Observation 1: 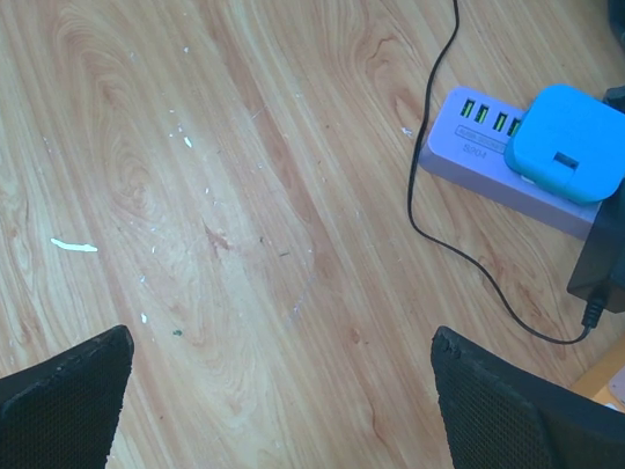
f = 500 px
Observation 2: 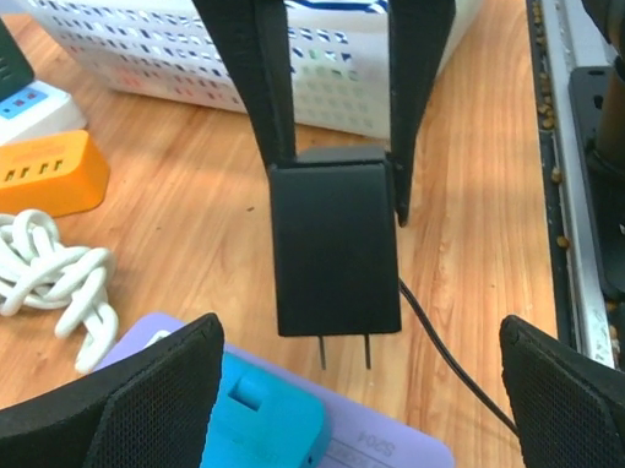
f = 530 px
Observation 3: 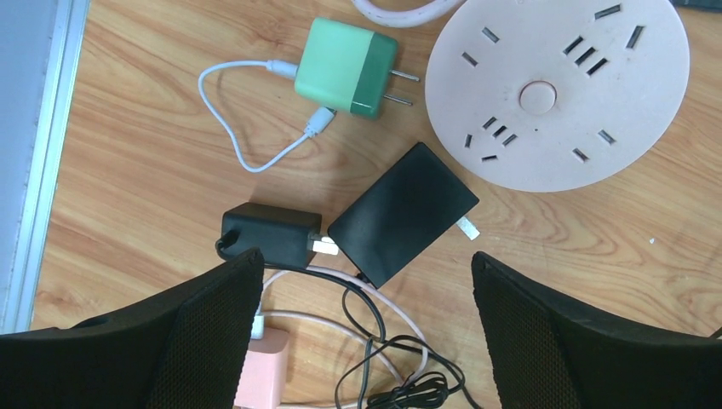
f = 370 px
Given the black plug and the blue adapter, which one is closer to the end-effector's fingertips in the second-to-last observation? the black plug
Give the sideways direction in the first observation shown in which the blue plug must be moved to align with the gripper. left
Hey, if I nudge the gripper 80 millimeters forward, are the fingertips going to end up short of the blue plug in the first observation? yep
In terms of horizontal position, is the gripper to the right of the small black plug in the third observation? yep
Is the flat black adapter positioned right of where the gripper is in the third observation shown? yep
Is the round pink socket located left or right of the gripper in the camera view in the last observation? right
